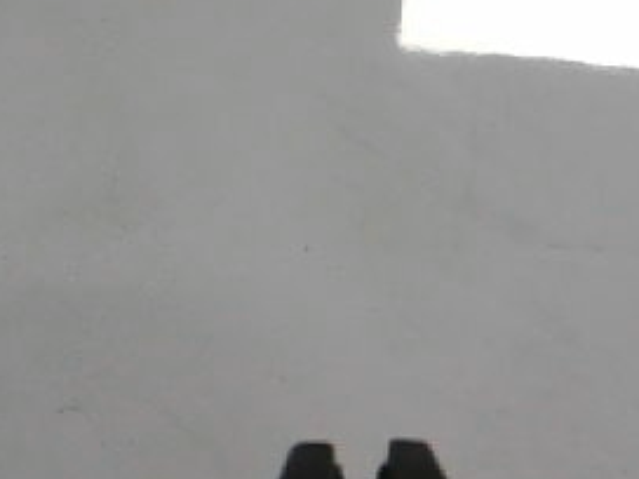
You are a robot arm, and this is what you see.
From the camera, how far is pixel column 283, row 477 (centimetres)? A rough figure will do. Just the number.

10

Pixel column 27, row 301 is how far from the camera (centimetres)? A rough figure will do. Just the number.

24

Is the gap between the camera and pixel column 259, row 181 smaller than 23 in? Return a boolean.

true

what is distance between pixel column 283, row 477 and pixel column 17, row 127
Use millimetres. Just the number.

165

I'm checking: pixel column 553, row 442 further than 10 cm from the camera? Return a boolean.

true

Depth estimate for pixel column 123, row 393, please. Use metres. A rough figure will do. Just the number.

0.24

